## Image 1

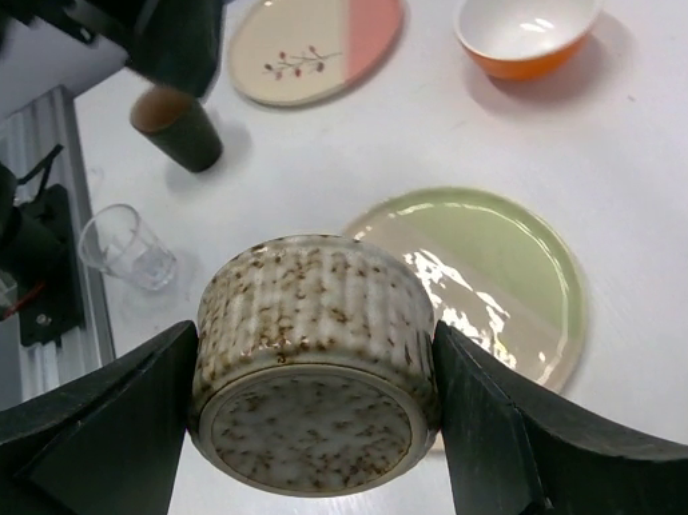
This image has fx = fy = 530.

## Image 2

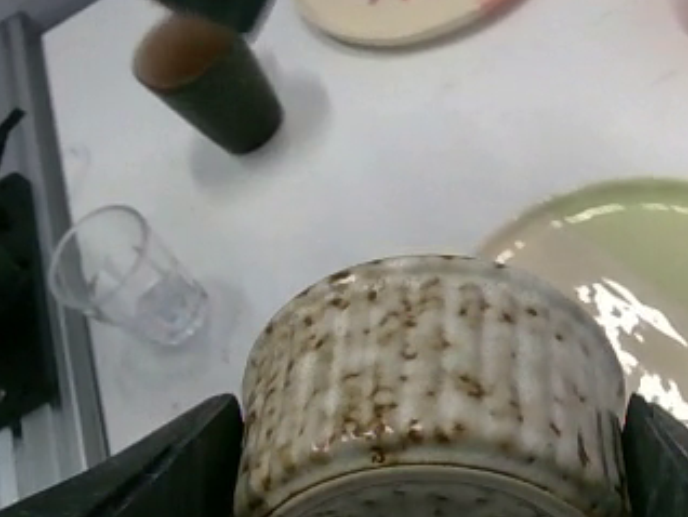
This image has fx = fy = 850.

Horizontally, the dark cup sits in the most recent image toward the left.
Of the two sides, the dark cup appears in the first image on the left.
